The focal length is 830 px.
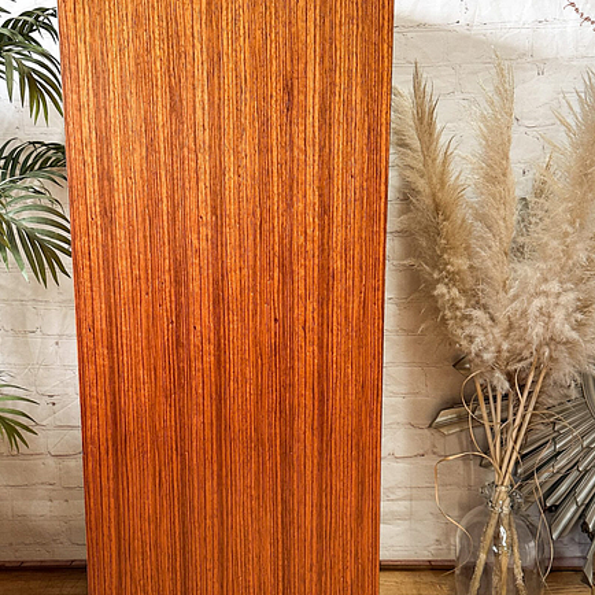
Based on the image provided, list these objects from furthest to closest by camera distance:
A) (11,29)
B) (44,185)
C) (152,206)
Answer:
(44,185) > (11,29) > (152,206)

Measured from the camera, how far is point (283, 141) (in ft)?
4.53

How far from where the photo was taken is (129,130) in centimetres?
136

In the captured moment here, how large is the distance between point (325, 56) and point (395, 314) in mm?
928

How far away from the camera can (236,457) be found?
57.5 inches

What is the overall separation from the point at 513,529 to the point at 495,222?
28.8 inches

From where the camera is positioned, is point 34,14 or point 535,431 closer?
point 34,14

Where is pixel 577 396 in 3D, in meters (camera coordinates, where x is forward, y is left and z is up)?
(2.12, -0.70, -0.25)

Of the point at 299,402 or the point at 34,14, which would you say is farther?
the point at 34,14

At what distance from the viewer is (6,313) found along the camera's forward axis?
2116 millimetres

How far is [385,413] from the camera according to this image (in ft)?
7.26

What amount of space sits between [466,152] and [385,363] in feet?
1.86

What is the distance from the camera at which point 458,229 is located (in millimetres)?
1789

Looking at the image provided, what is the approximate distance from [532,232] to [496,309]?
0.18 meters

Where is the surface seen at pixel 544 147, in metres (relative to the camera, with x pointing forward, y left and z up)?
(2.11, -0.61, 0.37)

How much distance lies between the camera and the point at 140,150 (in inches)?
53.8

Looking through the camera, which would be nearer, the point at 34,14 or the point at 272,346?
the point at 272,346

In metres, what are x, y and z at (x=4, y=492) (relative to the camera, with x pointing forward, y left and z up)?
(2.21, 0.81, -0.54)

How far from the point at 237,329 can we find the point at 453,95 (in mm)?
974

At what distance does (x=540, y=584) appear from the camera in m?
1.96

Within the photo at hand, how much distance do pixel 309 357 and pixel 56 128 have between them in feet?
3.36

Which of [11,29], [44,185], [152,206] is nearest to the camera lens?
[152,206]

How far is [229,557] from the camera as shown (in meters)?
1.49
